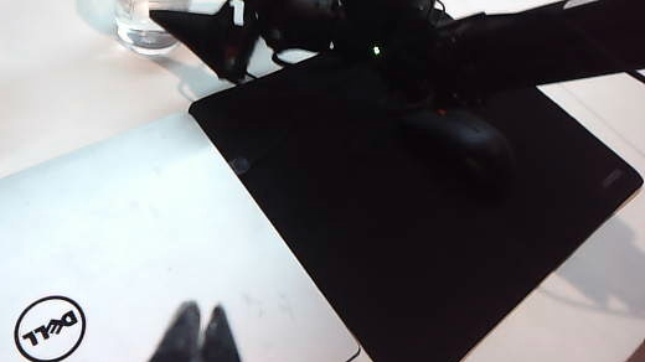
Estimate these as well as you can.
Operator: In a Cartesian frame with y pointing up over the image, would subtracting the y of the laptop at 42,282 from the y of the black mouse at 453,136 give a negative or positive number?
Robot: Positive.
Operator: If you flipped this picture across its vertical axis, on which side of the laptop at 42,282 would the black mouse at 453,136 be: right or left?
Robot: Left.
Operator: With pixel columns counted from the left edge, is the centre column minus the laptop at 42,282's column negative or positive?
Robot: Positive.
